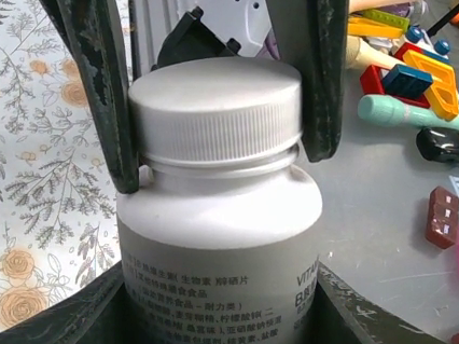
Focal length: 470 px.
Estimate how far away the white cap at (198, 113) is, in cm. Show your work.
True size ≈ 3.3 cm
Opposite edges: (135, 121), (300, 102)
Apparent size = √((300 − 135)² + (121 − 102)²) = 166 px
Depth = focal length × true size / apparent size = 470 × 3.3 / 166 = 9.3 cm
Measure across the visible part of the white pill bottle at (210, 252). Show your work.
True size ≈ 4.4 cm
Opposite edges: (122, 252), (317, 252)
Apparent size = 317 − 122 = 195 px
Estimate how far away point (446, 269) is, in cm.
59.7
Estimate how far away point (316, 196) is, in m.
0.11
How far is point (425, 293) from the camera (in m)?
0.56
